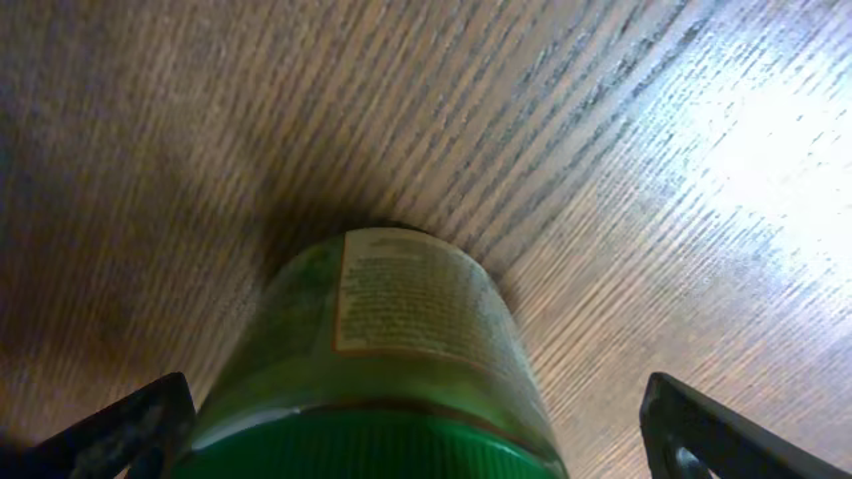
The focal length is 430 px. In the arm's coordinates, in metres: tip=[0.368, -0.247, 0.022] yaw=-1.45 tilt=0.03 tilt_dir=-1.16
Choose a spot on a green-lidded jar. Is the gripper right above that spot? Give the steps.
Green-lidded jar: at (374, 386)
Spot straight below the gripper: (418, 316)
Gap right in the picture ≈ -0.007 m
Gap up in the picture ≈ 0.028 m (as if seen from straight overhead; perspective puts the point's pixel below the landing spot)
Picture right, in the arm's axes = (cos(yaw), sin(yaw)) = (cos(-1.45), sin(-1.45)) = (0.121, -0.993)
Picture up, in the arm's axes = (-sin(yaw), cos(yaw)) = (0.993, 0.121)
Move = gap right × picture right + gap up × picture up = -0.007 × (0.121, -0.993) + 0.028 × (0.993, 0.121) = (0.027, 0.010) m
Target = tip + move = (0.368, -0.247) + (0.027, 0.010) = (0.395, -0.237) m
Length of the move = √(0.027² + 0.010²) = 0.029 m
Lined up (within 0.02 m)? 0.029 ≥ 0.02, so no
